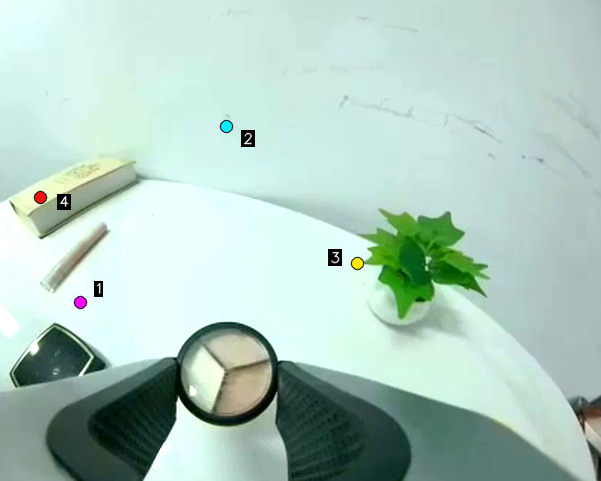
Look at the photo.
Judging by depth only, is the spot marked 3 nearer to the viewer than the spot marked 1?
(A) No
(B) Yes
(A) No
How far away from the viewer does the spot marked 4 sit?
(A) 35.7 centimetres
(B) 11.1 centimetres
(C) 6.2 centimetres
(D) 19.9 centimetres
(D) 19.9 centimetres
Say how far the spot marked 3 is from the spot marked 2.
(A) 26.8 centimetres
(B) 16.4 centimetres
(A) 26.8 centimetres
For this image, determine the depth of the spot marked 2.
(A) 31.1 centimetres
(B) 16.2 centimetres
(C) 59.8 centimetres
(A) 31.1 centimetres
